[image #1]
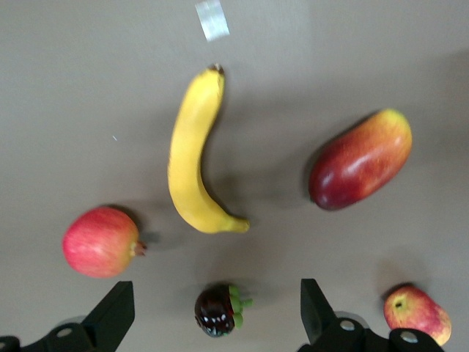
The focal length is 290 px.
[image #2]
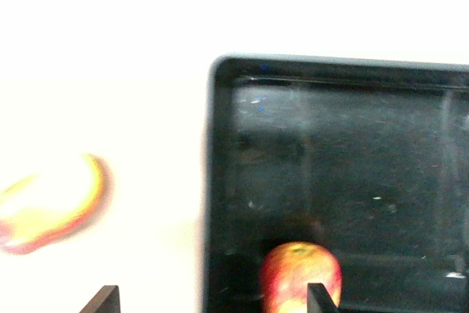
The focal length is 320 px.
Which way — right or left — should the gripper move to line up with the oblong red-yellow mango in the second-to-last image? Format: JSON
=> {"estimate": "right"}
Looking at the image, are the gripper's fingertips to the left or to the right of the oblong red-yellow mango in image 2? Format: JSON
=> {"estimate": "right"}
